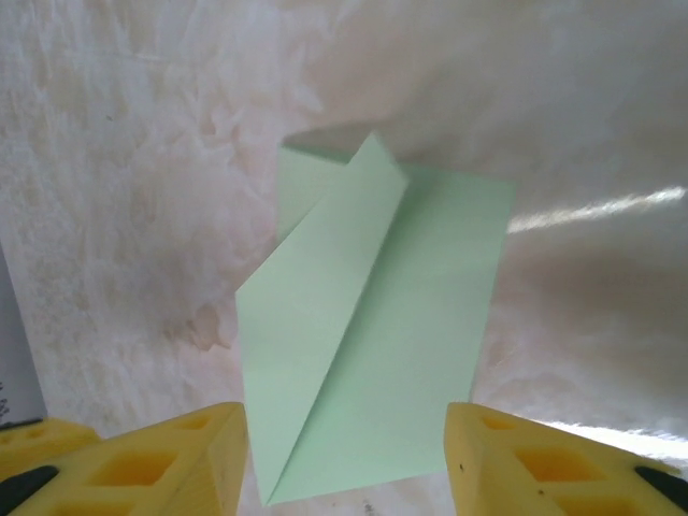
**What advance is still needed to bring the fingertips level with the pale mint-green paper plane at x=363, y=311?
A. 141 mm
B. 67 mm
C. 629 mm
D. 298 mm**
B.

